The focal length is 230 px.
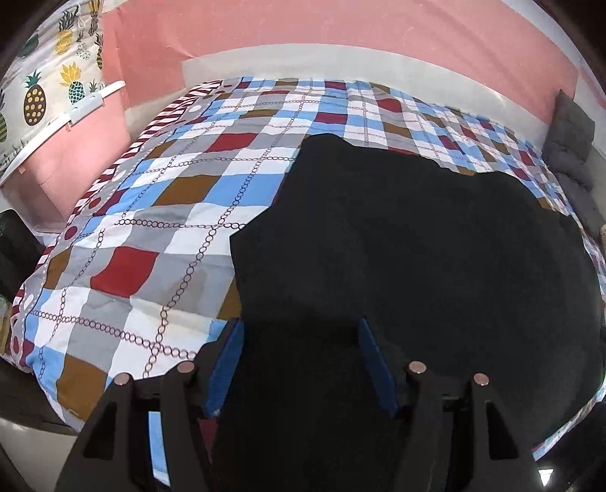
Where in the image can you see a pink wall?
[341,34]

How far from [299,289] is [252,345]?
0.05 meters

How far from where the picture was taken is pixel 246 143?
0.36 meters

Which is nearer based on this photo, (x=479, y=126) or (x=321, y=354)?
(x=321, y=354)

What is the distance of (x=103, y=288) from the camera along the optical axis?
0.584ft

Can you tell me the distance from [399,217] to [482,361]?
15.0 centimetres

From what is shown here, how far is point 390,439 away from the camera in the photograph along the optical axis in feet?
0.31

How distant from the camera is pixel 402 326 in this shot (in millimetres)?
147

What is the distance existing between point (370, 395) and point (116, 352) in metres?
0.20

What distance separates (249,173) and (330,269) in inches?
8.21

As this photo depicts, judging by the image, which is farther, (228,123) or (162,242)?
(228,123)

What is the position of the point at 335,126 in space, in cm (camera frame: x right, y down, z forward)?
(7.5, -28.3, 43.4)

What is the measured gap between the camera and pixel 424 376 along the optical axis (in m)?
0.07

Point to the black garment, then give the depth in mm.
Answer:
[397, 264], 176 mm

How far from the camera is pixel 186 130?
398 mm

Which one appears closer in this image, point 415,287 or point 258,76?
point 415,287

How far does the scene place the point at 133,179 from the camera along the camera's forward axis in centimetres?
30.4

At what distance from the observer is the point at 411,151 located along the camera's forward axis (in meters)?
0.39

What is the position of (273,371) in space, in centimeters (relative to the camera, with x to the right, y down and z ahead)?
(-1.5, 6.5, 12.5)
